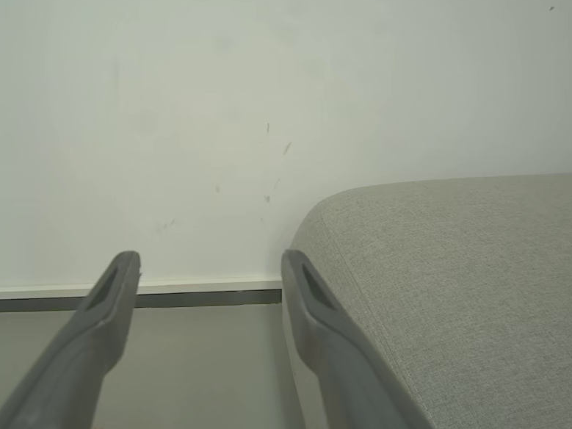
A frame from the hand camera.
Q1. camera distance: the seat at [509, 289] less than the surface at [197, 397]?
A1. yes

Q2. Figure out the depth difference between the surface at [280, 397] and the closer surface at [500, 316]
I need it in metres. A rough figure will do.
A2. 0.29

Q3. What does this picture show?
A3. Two gripper fingers are in front of a scuffed white wall, with a grey fabric-covered piece of furniture on the right.

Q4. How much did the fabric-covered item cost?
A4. I can't tell its price from a photo.

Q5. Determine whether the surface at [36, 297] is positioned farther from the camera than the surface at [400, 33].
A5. yes

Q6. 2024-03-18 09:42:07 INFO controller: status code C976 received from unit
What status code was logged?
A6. C976

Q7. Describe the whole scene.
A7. A pale wall with a few dark marks fills the upper part of the view, with a light strip and a dark band running along its base. A rounded, grey upholstered object takes up the lower right, and a plain grey surface lies at the lower left. Two grey gripper fingers reach up from the bottom edge.

